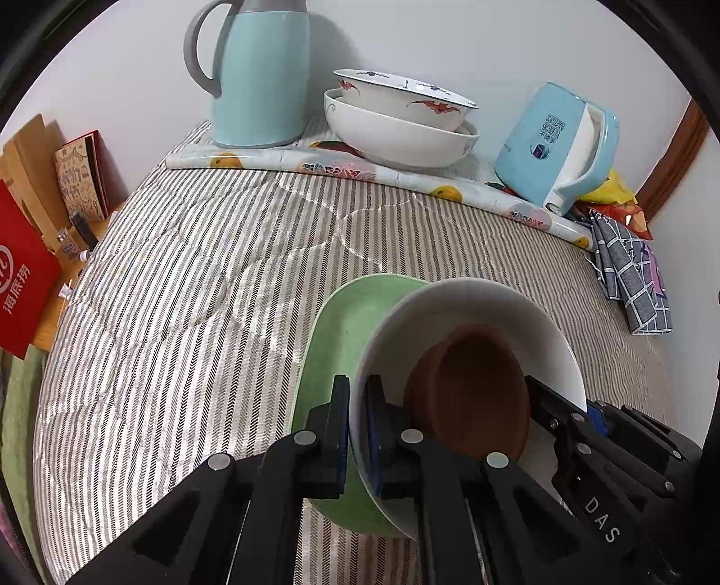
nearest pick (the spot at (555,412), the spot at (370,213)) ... spot at (555,412)
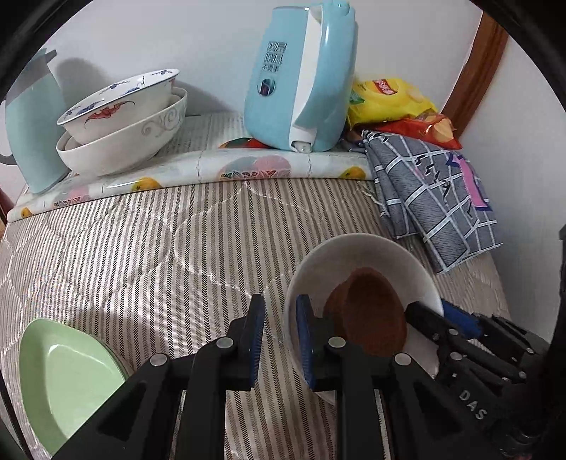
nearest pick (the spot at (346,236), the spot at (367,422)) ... spot at (367,422)
